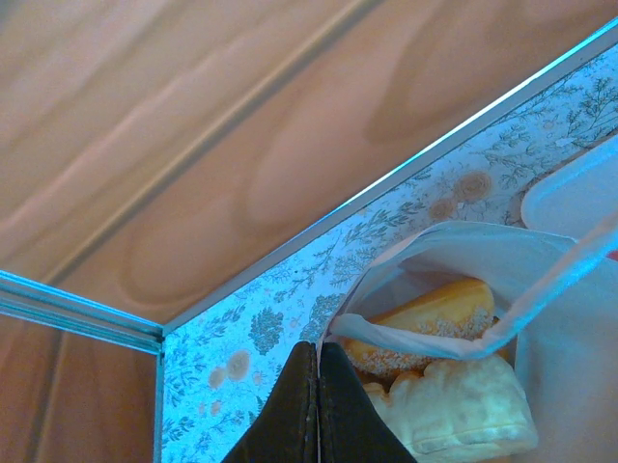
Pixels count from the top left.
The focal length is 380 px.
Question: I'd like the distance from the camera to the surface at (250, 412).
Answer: ~0.442 m

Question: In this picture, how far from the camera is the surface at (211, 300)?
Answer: ~0.589 m

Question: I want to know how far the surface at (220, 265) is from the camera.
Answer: ~0.583 m

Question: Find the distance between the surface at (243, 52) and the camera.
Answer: ~0.368 m

